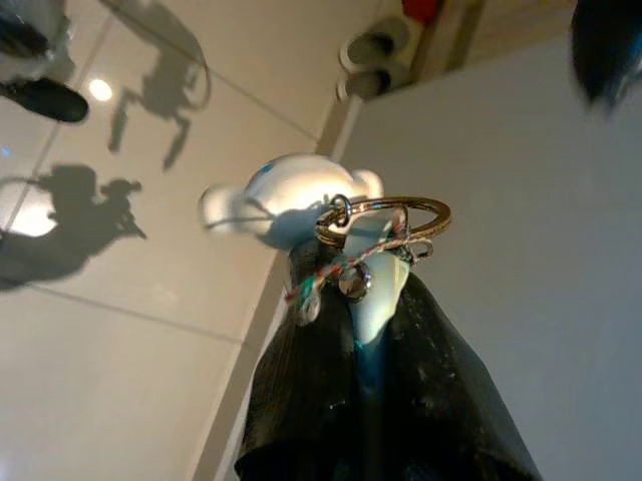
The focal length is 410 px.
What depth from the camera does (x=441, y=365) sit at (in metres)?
0.061

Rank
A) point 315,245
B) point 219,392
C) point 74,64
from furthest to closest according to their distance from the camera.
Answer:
point 219,392 → point 74,64 → point 315,245

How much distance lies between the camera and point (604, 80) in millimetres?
103

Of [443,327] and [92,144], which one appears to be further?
[92,144]

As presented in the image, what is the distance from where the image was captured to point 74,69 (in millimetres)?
696

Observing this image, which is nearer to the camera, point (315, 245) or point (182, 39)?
point (315, 245)

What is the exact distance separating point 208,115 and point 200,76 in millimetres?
78

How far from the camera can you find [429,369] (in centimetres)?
6.1

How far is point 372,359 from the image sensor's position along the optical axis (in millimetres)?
67

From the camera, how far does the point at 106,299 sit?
2.437 ft

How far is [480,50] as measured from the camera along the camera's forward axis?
90.9 centimetres

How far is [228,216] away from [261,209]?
0.033ft

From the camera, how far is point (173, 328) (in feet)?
2.678

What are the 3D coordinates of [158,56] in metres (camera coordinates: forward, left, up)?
(0.771, 0.302, 0.344)

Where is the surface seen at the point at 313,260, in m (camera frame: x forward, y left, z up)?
(0.090, 0.001, -0.005)

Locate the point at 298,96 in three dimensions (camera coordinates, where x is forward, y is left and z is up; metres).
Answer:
(0.940, 0.043, 0.325)

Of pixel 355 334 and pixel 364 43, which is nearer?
pixel 355 334

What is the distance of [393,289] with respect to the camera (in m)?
0.071

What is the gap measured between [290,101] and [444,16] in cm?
47.7

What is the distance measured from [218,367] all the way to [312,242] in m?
0.850

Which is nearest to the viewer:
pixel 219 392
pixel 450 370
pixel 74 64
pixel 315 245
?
pixel 450 370

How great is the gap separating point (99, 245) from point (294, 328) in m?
0.767

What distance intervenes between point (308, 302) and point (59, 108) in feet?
2.537
